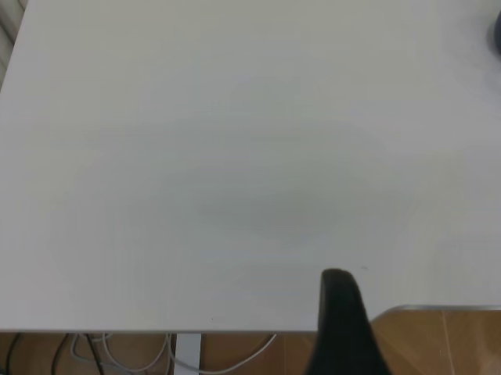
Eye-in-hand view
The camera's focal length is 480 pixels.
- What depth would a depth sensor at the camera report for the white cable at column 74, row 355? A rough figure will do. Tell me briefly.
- Approximately 123 cm.
